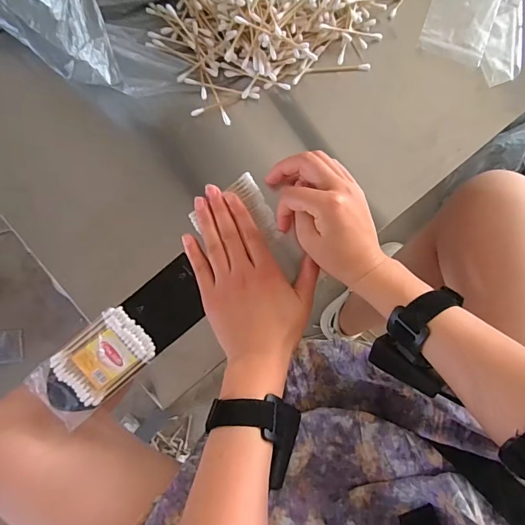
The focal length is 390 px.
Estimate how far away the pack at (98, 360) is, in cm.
36.3
